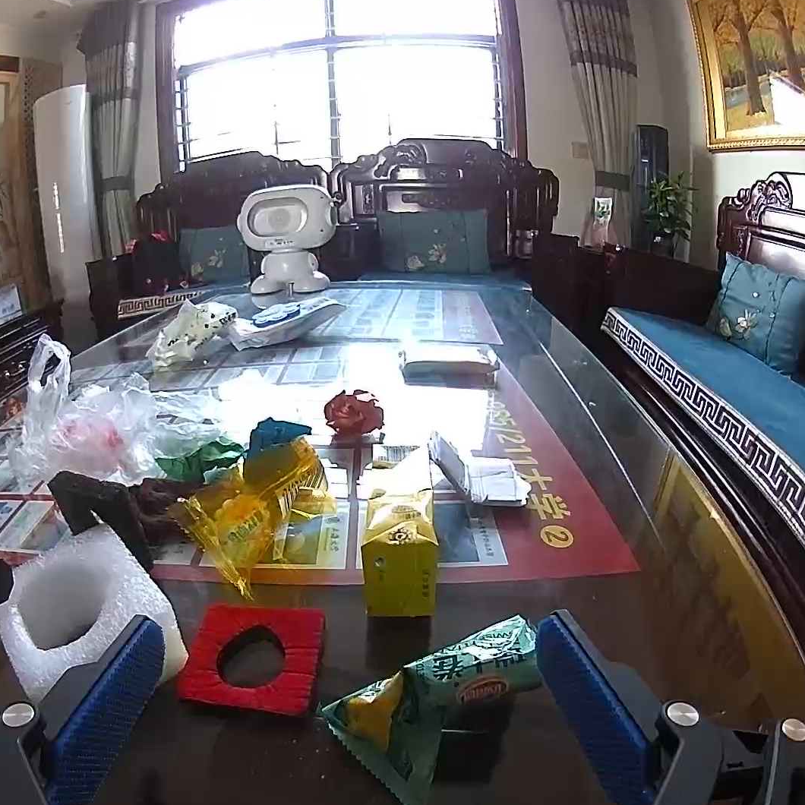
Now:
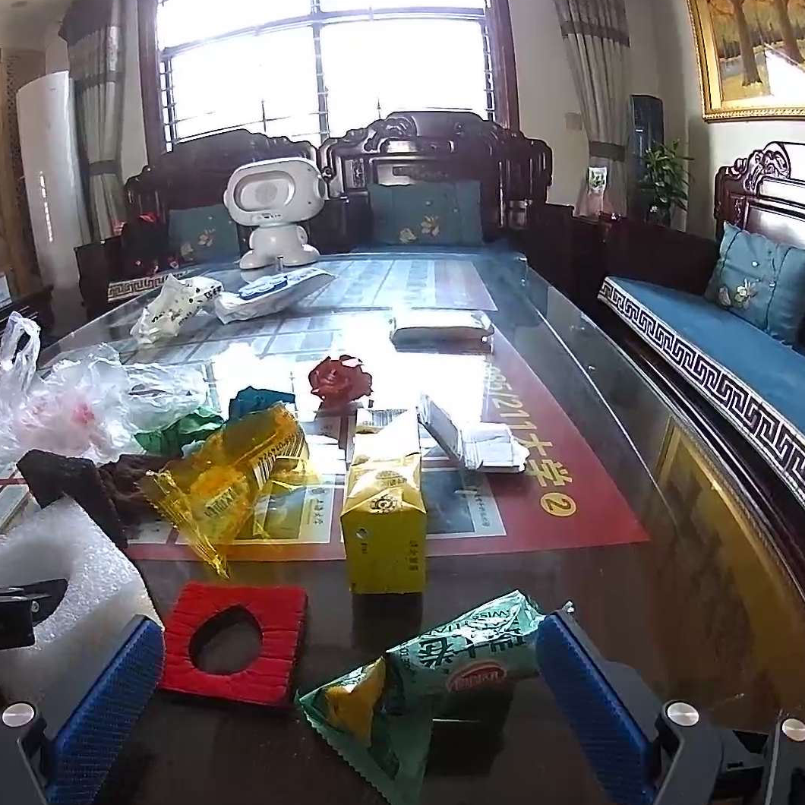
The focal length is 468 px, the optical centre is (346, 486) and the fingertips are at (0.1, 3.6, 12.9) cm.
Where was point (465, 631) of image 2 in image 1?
[473, 649]
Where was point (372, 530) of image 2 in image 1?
[389, 559]
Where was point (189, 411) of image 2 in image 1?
[211, 440]
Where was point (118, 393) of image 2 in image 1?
[147, 420]
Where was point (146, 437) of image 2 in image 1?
[169, 462]
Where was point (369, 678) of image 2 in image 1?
[388, 690]
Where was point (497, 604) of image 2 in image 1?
[501, 626]
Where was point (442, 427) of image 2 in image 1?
[450, 462]
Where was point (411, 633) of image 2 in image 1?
[424, 652]
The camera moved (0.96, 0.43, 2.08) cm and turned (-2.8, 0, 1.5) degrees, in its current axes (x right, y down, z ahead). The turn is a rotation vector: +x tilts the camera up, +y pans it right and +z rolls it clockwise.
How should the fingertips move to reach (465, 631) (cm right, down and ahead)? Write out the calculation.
Same point in image 1: (473, 649)
Lens distortion: too large to triangulate
Estimated depth ≈ 14.2 cm
Right of the camera ≈ 3.9 cm
Down from the camera ≈ 4.7 cm
Offset = (right, down, depth) - fingertips = (3.9, 4.7, 14.2) - (0.1, 3.6, 12.9) = (3.8, 1.1, 1.3) cm
Between the fingers? maybe
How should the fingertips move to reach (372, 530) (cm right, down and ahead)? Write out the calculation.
Same point in image 1: (389, 559)
Lens distortion: small
Corrected for the turn = (389, 559) rotated by (2.8, 0, -1.5) degrees = (390, 535)
Disparity in x = 390 - 372 = 18 px
Pixels from centre = 390 - 346 = 44 px
Depth = (focal length · move right - pixels from centre · move ahead) / disparity = (468 · 0.96 - 44 · 2.08) / 18 = (449.28 - 91.52) / 18 = 357.76 / 18 = 19.9 cm
Right of the camera = (x - centre x) · depth / focal length = (372 - 346) · 19.9 / 468 = 1.1 cm
Down from the camera = (y - centre y) · depth / focal length = (530 - 486) · 19.9 / 468 = 1.9 cm
Offset = (right, down, depth) - fingertips = (1.1, 1.9, 19.9) - (0.1, 3.6, 12.9) = (1.0, -1.7, 7.0) cm
Between the fingers? no
